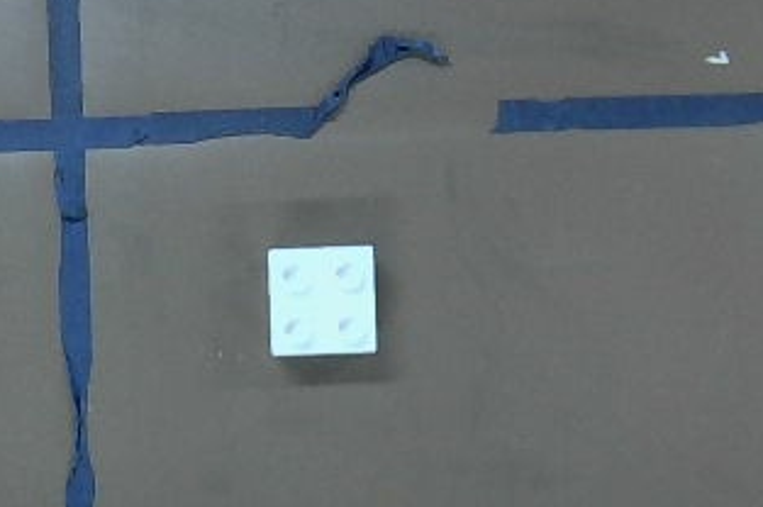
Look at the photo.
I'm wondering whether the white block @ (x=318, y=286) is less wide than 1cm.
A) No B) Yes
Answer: A)
